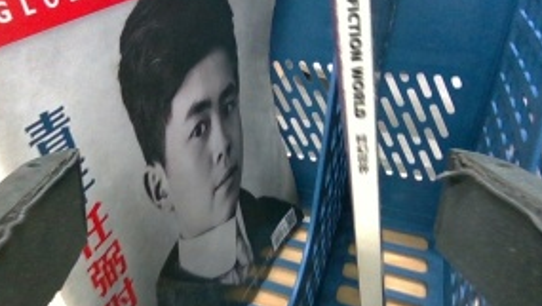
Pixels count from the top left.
For this image, determine the depth of the Global People magazine at [137, 103]. Measure in inches. Number only. 6.7
For this image, determine the depth of the blue file rack at [480, 6]. Measure in inches. Number only. 10.1
For this image, determine the depth of the science fiction magazine at [360, 103]. Measure in inches. Number only. 4.1
For this image, determine the depth of the surface at [406, 177]. Measure in inches. Number only. 13.2
For this image, determine the depth of the surface at [343, 65]. Measure in inches. Number only. 4.0
For this image, determine the depth of the surface at [246, 261]. Measure in inches. Number only. 11.1
